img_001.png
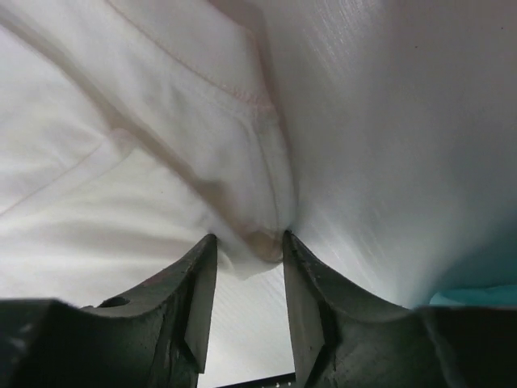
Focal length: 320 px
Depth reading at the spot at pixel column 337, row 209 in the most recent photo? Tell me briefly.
Close to 13.5 cm.
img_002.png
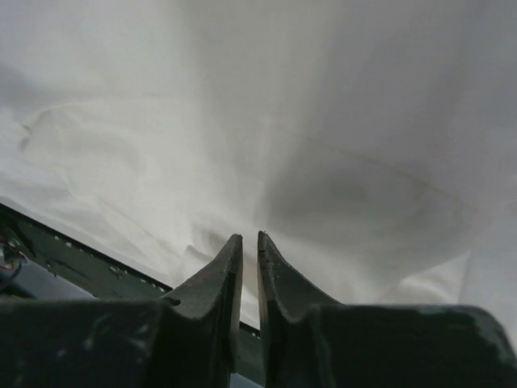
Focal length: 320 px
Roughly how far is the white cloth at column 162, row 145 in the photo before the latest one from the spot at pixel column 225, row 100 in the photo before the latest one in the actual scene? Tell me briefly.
Roughly 3.4 cm.
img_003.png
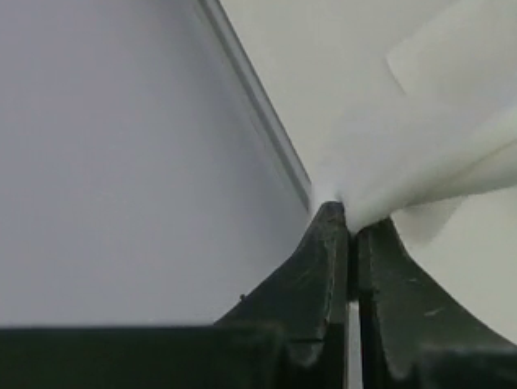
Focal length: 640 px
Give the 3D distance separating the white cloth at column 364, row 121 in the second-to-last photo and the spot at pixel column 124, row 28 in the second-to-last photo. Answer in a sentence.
It's about 10.0 cm.
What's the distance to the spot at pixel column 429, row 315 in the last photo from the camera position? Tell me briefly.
About 8.2 cm.
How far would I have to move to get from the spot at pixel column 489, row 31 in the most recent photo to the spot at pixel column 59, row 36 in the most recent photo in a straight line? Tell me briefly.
37.0 cm
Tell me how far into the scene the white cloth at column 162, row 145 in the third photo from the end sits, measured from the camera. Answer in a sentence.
That's 12.7 cm.
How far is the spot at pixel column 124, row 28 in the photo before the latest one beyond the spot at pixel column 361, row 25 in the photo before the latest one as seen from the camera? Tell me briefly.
3.5 cm behind.
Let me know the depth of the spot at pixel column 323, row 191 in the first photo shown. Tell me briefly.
13.1 cm from the camera.
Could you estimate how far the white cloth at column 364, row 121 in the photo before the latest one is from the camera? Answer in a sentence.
I'd estimate 10.7 cm.
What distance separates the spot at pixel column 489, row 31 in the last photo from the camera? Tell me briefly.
Maybe 45.4 cm.
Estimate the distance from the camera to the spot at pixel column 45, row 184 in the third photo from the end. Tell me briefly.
Somewhere near 14.5 cm.
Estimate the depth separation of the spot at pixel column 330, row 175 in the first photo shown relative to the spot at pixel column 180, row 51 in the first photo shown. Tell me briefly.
Roughly 2.2 cm farther from the camera.
